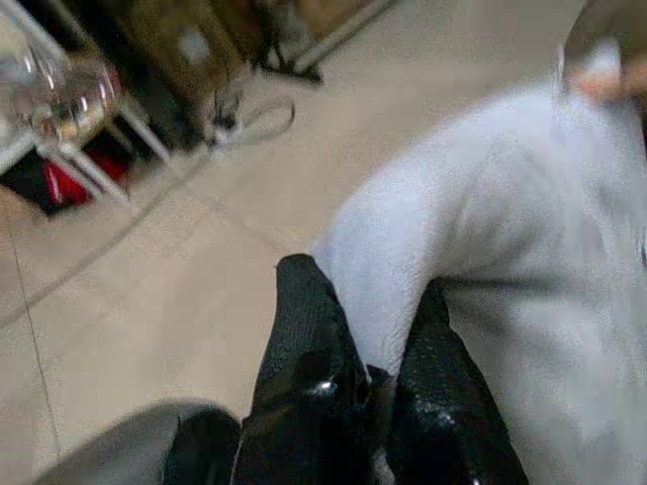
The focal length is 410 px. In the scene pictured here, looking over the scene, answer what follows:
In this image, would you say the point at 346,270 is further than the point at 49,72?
No

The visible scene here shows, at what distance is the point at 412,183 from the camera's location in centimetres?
7.0

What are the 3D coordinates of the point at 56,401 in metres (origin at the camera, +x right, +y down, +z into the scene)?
(-0.575, 0.347, 0.869)

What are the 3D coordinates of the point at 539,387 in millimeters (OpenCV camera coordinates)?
(48, 33, 91)

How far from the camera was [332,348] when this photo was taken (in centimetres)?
5.9

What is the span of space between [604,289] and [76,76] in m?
1.363

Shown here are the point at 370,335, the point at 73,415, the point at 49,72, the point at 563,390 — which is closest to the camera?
the point at 370,335

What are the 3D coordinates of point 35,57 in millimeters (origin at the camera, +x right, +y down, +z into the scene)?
(-780, -493, 1095)

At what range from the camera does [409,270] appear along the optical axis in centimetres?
6.2

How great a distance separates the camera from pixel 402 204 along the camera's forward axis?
6.7 centimetres

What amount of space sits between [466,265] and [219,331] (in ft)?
2.525

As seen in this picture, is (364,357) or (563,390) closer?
(364,357)

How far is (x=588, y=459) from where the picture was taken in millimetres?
87

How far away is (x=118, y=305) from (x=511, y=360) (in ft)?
3.389

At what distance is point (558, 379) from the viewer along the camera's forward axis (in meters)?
0.091

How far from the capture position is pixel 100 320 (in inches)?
37.96

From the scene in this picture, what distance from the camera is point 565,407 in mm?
89

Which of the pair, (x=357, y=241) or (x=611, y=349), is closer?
(x=357, y=241)

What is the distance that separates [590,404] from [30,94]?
1.390 metres

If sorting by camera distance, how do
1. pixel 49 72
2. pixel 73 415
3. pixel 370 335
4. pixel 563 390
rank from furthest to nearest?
pixel 49 72
pixel 73 415
pixel 563 390
pixel 370 335

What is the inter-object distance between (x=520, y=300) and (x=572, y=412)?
2.6 cm

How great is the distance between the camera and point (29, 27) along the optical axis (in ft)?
3.480

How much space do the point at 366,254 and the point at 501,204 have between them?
3.9 centimetres
